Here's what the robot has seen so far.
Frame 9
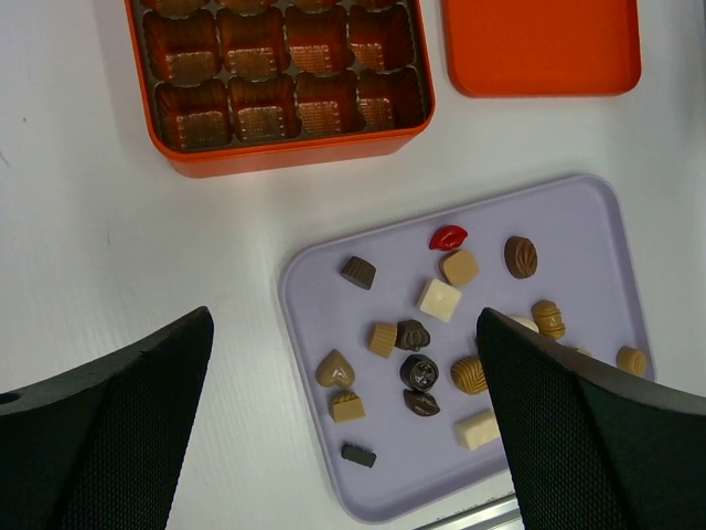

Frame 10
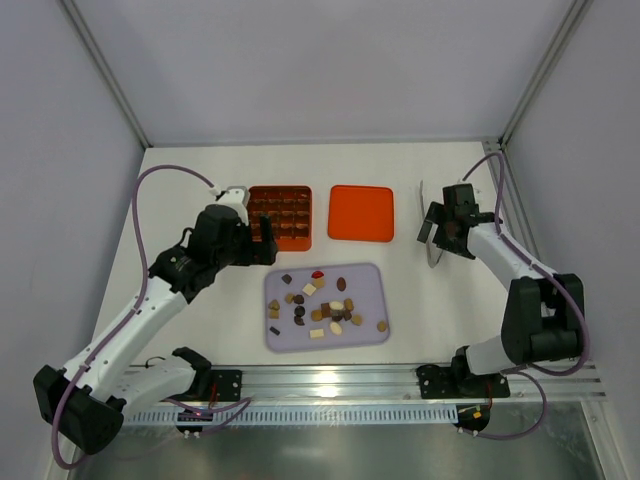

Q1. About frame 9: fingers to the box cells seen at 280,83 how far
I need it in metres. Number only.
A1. 0.216

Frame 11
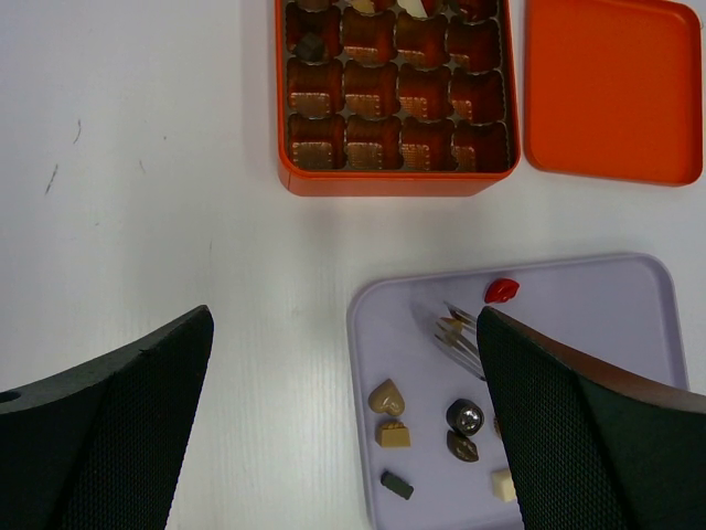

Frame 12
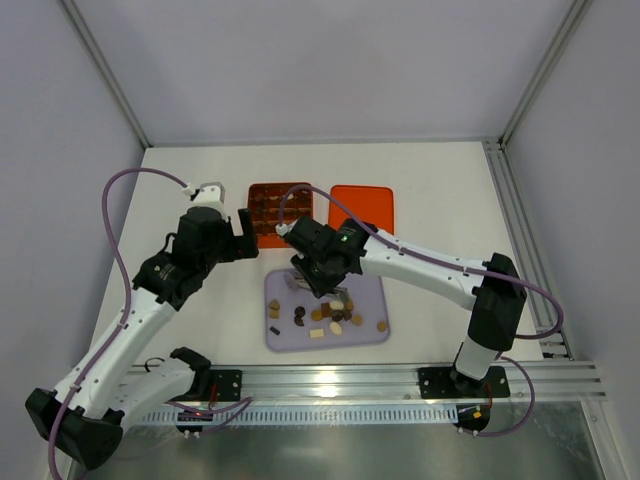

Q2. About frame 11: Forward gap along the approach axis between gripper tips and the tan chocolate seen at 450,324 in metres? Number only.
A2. 0.115

